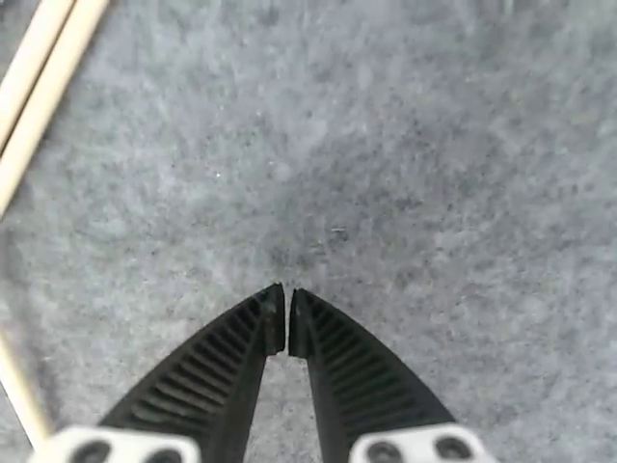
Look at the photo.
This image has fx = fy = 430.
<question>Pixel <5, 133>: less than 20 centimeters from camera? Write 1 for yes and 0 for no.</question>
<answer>1</answer>
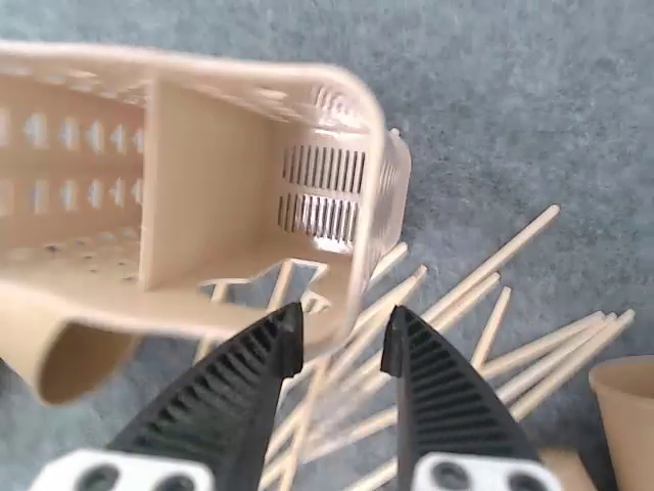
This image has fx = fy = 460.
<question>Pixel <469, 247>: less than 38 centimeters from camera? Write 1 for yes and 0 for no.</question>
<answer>1</answer>
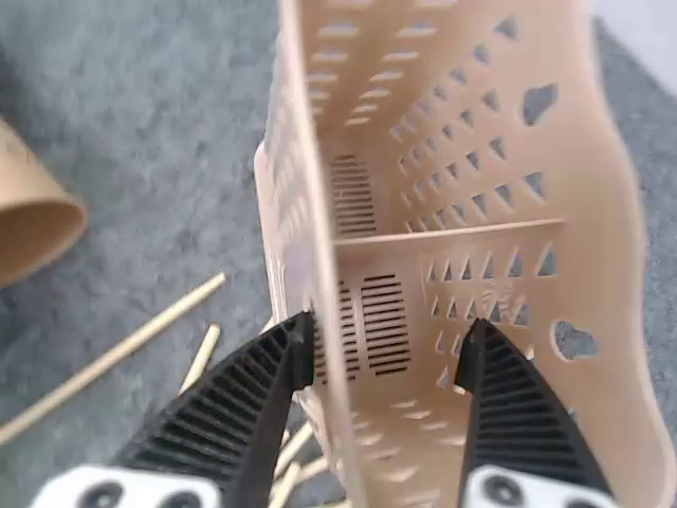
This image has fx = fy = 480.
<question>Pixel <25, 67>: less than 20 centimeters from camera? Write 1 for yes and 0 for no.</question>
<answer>0</answer>
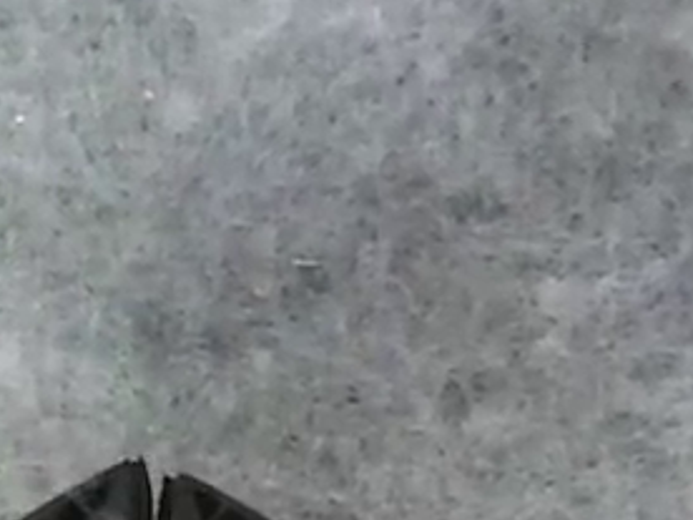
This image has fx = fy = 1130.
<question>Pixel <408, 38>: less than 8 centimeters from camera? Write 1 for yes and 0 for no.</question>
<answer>0</answer>
